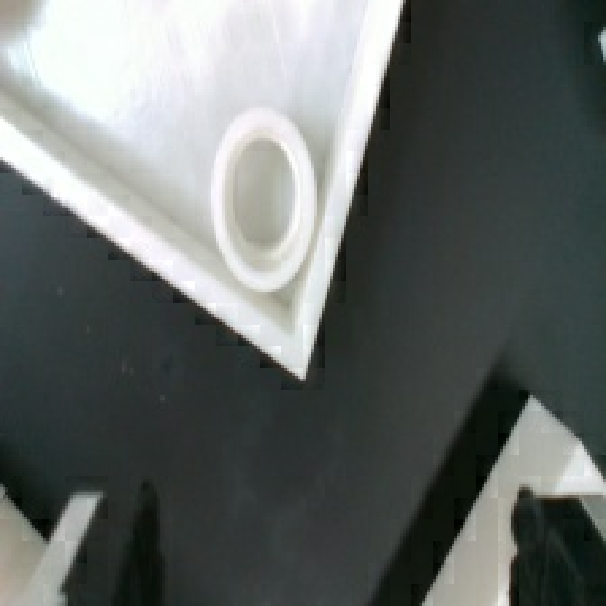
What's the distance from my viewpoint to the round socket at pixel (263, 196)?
Approximately 157 mm
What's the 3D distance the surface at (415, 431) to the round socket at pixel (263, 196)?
Approximately 83 mm
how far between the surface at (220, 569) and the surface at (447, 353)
Approximately 105 mm
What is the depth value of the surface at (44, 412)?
Approximately 162 mm
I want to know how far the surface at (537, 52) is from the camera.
Approximately 165 mm
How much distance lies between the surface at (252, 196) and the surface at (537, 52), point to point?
Approximately 113 mm
